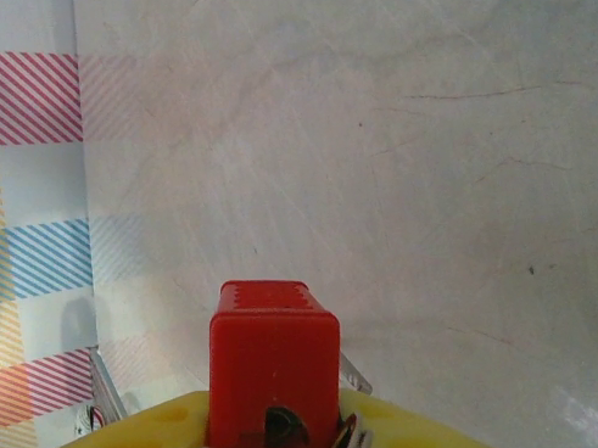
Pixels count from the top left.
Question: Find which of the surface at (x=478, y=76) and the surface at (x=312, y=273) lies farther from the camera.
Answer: the surface at (x=312, y=273)

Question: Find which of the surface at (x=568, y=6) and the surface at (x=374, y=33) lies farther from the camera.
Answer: the surface at (x=374, y=33)

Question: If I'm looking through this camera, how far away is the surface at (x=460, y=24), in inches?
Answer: 4.4 inches

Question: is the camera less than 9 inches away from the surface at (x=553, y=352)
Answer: yes

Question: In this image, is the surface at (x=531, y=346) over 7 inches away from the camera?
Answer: no

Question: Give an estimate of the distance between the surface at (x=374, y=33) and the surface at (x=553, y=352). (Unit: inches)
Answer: 3.6 inches

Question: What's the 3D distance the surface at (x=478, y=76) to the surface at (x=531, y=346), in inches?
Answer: 2.4 inches

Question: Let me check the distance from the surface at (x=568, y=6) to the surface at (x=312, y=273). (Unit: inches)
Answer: 4.2 inches

